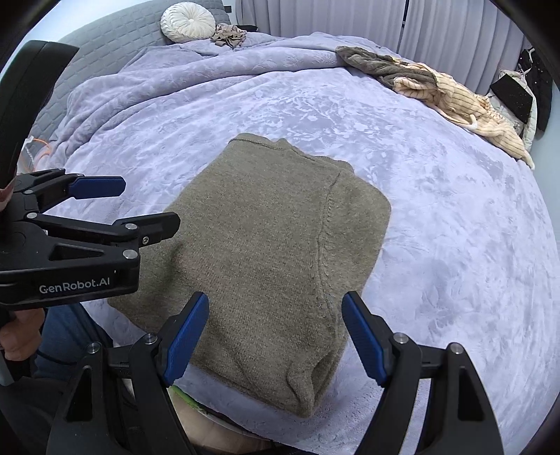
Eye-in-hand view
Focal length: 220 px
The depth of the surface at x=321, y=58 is 52 centimeters.
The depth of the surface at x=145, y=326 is 15 centimeters.
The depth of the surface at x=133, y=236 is 9 centimeters.
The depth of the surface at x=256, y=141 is 27 centimeters.
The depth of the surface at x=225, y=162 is 23 centimeters.
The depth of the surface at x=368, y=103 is 39 centimeters.
